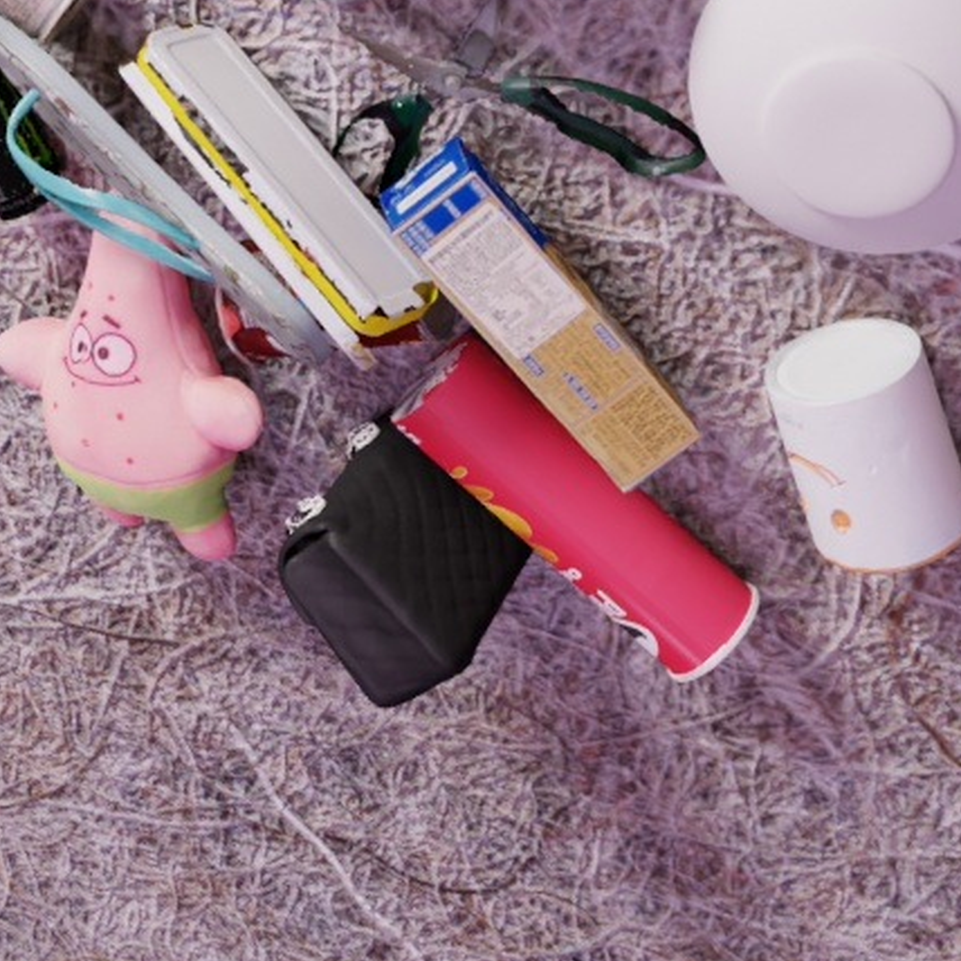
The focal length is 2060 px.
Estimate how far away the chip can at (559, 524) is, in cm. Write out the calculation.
Edge pixels: (429, 375), (732, 651)
Physical size across the line of sight ≈ 23.0 cm
Apparent size = √((732 − 429)² + (651 − 375)²) = 410 px
Depth = focal length × physical size ÷ apparent size = 2060 × 23.0 ÷ 410 = 115.6 cm
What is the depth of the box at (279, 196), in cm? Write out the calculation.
Edge pixels: (158, 28), (404, 339)
Physical size across the line of sight ≈ 20.9 cm
Apparent size = √((404 − 158)² + (339 − 28)²) = 397 px
Depth = focal length × physical size ÷ apparent size = 2060 × 20.9 ÷ 397 = 108.4 cm
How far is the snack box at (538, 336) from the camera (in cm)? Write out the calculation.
Edge pixels: (412, 170), (666, 464)
Physical size across the line of sight ≈ 20.4 cm
Apparent size = √((666 − 412)² + (464 − 170)²) = 389 px
Depth = focal length × physical size ÷ apparent size = 2060 × 20.4 ÷ 389 = 108.0 cm
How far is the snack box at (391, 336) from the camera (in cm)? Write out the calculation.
Edge pixels: (217, 322), (461, 322)
Physical size across the line of sight ≈ 13.5 cm
Apparent size = 461 − 217 = 244 px
Depth = focal length × physical size ÷ apparent size = 2060 × 13.5 ÷ 244 = 114.0 cm
